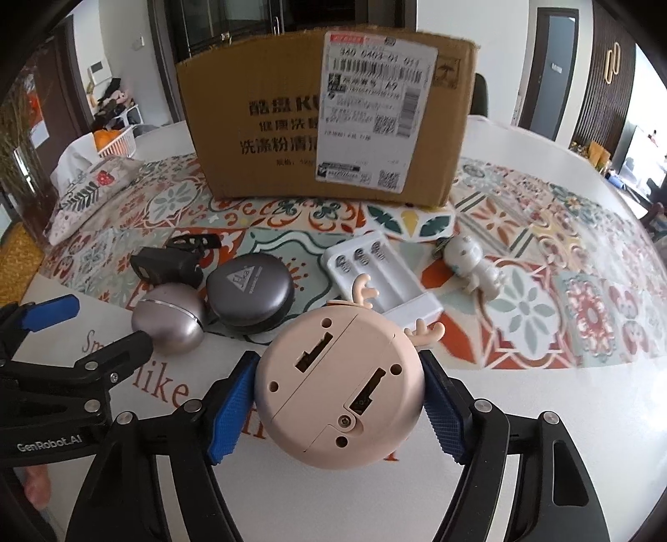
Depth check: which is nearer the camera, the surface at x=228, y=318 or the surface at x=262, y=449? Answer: surface at x=262, y=449
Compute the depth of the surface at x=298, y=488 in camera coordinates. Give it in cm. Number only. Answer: 10.3
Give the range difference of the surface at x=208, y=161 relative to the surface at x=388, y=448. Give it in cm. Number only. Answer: 11.9
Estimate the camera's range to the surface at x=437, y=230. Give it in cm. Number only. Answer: 20.6
